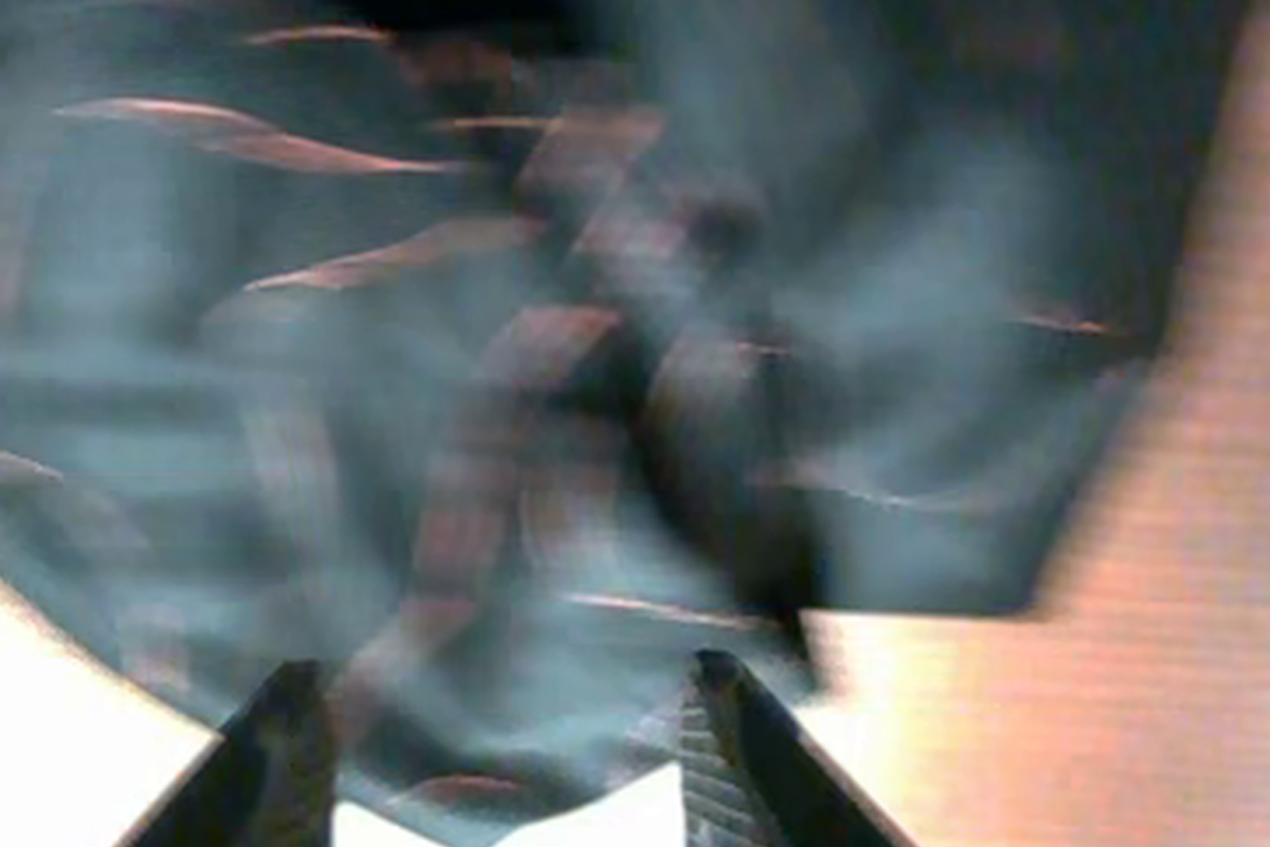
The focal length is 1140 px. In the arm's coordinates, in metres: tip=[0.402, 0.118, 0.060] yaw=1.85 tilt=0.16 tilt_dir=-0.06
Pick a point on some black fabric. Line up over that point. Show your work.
Black fabric: at (397, 162)
Spot straight below the gripper: (529, 324)
Error right in the picture ~ -0.017 m
Error up in the picture ~ 0.021 m
Picture right, in the arm's axes = (cos(yaw), sin(yaw)) = (cos(1.85), sin(1.85)) = (-0.276, 0.961)
Picture up, in the arm's axes = (-sin(yaw), cos(yaw)) = (-0.961, -0.276)
Move = error right * picture right + error up * picture up = -0.017 * (-0.276, 0.961) + 0.021 * (-0.961, -0.276) = (-0.015, -0.022) m
Target = tip + move = (0.402, 0.118) + (-0.015, -0.022) = (0.387, 0.096) m
Distance to move = sqrt((-0.015)**2 + (-0.022)**2) = 0.027 m
Lined up before moving (within 0.02 m)? 0.027 >= 0.02, so no
